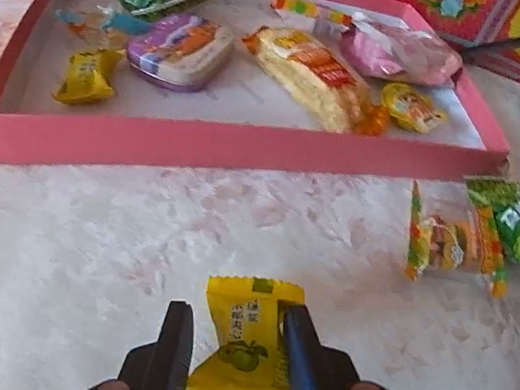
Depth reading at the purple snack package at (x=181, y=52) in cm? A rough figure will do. 21
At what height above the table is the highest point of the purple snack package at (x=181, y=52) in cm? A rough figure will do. 2
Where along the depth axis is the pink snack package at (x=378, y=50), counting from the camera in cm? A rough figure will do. 22
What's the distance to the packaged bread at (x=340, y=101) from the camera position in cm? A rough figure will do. 20
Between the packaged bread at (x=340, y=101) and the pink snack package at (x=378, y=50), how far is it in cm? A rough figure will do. 5
